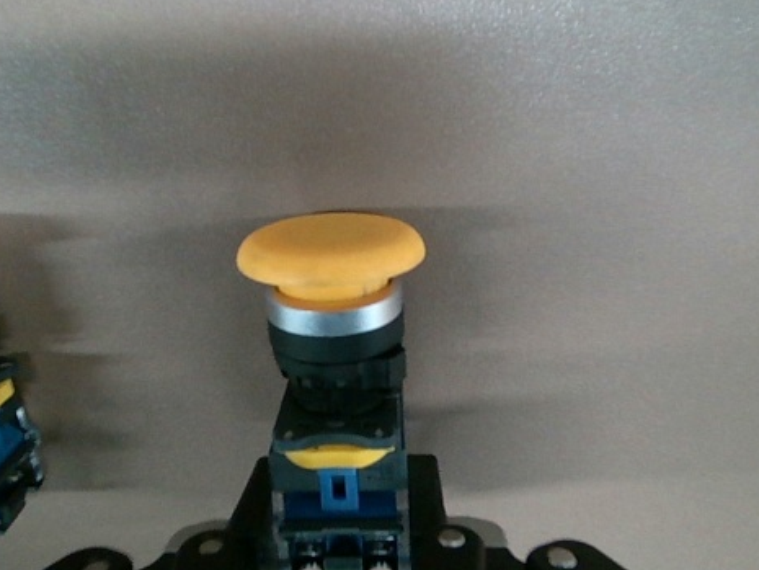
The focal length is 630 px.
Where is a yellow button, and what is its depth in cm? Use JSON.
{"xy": [330, 257], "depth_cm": 12.6}
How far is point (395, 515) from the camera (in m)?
0.135
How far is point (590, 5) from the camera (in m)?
0.137
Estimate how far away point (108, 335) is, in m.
0.162
